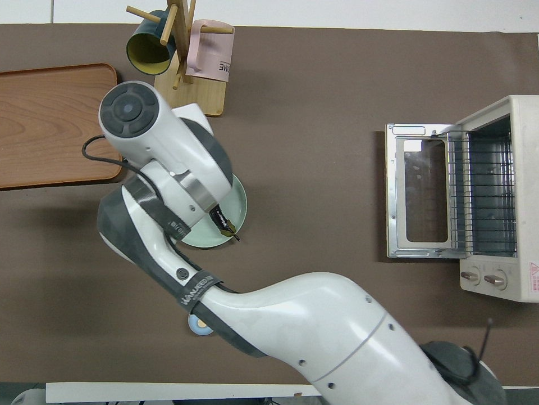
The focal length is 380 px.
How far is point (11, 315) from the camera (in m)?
0.818
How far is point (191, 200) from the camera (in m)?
0.428
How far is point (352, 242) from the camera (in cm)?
84.7
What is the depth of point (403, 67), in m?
0.882
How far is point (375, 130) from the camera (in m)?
0.871
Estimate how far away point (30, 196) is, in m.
0.847
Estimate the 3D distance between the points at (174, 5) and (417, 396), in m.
0.571
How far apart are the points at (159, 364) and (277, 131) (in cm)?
57.1
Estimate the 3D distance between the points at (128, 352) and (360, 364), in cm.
59.5
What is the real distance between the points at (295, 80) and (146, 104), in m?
0.570
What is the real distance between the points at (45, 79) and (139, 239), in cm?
63.3
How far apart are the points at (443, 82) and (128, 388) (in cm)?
97.4
